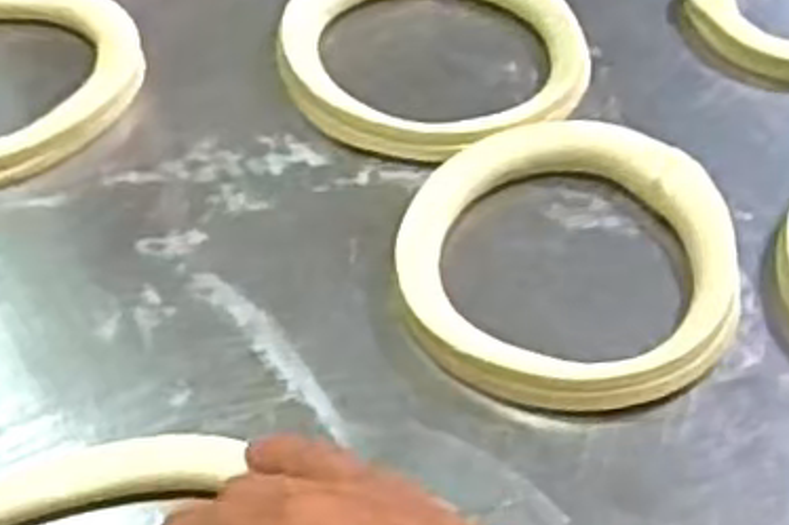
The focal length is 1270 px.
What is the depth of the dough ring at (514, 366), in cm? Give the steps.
Opposite edges: (394, 270), (740, 272)
Physical size ~ 15.3 cm
Size in pixels = sqrt((740 - 394)**2 + (272 - 270)**2) = 346 px
Distance = focal length * physical size / size in pixels = 1270 * 15.3 / 346 = 56.2 cm
